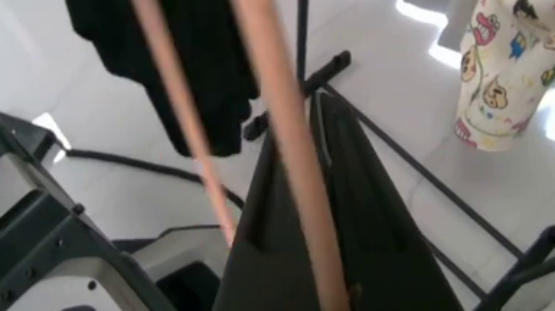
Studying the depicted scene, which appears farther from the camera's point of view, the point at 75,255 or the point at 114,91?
the point at 114,91

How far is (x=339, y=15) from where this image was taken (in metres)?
1.397

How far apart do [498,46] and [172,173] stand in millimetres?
834

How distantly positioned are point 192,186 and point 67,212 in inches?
30.35

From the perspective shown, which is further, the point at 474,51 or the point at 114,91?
the point at 114,91

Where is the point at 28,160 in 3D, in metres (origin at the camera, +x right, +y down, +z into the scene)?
(-0.239, 0.005, 0.438)

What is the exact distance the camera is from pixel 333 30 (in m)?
1.385

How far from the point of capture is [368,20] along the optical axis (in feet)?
4.514

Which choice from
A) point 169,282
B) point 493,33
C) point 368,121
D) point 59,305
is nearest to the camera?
point 59,305

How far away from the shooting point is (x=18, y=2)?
4.662 ft

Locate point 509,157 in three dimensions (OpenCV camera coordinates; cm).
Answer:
(59.6, 0.5, 119.9)

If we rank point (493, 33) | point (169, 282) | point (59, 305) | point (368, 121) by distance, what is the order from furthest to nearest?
point (368, 121), point (169, 282), point (493, 33), point (59, 305)

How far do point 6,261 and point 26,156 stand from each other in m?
0.098

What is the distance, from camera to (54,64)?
133.0cm

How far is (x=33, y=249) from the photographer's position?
415 millimetres

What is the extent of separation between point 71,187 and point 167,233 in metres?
0.415

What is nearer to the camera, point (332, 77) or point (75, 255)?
point (75, 255)

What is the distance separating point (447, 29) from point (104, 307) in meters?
1.232

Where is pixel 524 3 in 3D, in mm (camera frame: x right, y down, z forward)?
(261, -161, 481)

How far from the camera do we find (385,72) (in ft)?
4.326

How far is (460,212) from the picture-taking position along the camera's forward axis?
3.825 feet

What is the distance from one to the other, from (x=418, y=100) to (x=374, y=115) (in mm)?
131

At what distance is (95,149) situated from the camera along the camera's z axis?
1237 mm
